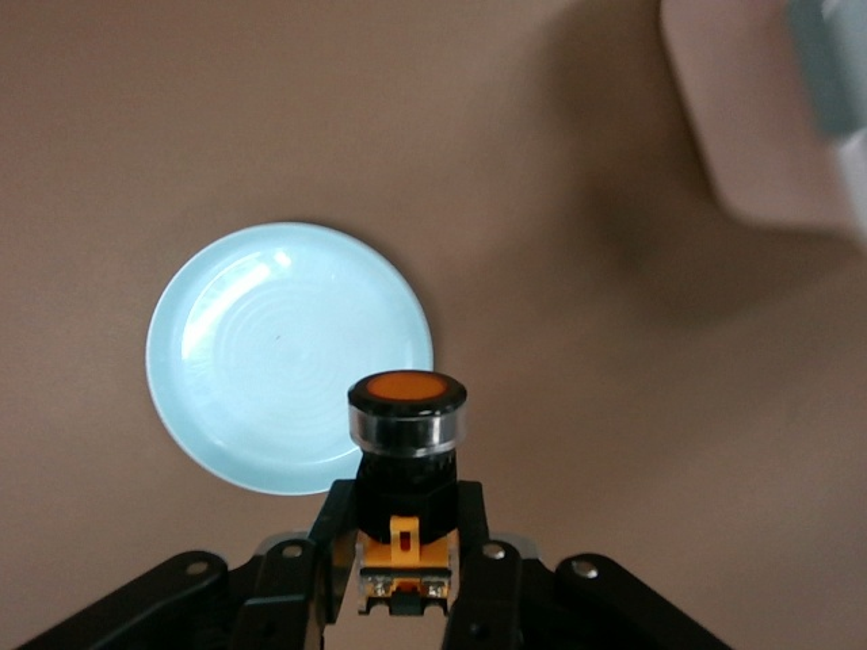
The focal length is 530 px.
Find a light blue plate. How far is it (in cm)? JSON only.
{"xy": [285, 312], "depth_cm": 35.8}
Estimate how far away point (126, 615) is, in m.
0.094
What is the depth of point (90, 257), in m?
0.341
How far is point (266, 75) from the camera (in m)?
0.334
